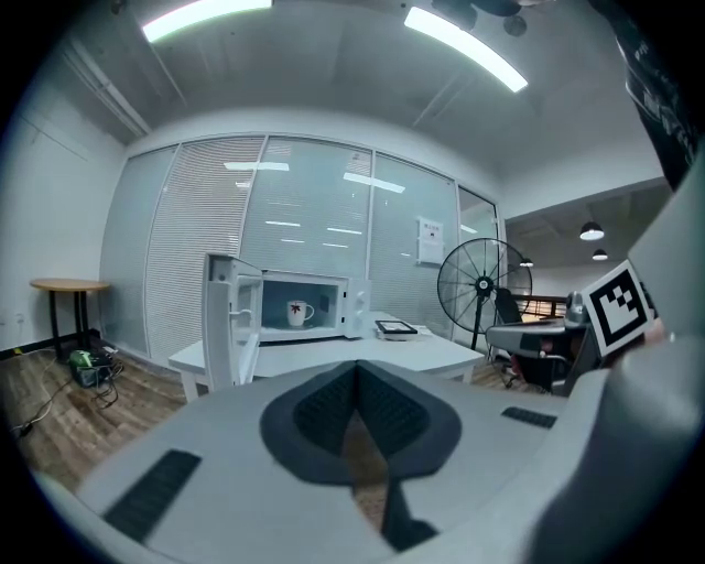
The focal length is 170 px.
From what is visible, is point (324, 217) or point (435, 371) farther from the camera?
point (324, 217)

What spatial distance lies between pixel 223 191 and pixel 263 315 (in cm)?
129.3

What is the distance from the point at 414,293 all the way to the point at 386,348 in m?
1.08

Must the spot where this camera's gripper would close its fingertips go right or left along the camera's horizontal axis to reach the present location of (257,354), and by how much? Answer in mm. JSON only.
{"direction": "left", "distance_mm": 277}

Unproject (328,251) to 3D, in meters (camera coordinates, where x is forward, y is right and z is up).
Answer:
(1.364, -0.207, 0.242)

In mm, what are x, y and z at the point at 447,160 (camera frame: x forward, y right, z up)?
(1707, 1220, 1564)

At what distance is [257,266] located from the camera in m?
1.23

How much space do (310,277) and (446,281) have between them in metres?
1.21

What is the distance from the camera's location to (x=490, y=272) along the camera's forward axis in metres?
1.16

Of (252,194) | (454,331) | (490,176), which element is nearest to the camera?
(252,194)

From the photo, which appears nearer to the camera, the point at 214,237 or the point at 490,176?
the point at 214,237

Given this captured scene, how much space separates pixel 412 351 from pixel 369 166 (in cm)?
165.4

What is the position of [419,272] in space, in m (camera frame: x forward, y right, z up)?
(1.575, 0.647, 0.079)

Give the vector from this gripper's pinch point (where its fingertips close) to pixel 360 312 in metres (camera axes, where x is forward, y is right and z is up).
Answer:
(0.551, 0.021, -0.075)

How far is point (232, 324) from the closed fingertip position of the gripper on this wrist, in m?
0.17

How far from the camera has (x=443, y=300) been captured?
132.6 cm

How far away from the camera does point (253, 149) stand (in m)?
1.20

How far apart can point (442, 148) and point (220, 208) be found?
2.64m

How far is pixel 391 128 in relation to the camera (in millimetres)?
1524

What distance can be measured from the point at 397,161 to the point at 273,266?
5.348 feet

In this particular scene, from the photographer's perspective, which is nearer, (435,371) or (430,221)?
(435,371)

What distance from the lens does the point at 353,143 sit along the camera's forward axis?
4.601 ft

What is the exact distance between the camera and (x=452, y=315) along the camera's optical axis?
127.2cm

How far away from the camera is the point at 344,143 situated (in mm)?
1384

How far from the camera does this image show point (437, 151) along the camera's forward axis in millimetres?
1674

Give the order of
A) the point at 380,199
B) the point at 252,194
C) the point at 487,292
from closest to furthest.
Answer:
the point at 487,292, the point at 252,194, the point at 380,199

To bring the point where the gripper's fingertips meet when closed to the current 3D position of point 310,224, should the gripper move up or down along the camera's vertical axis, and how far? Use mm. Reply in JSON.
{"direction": "up", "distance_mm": 527}
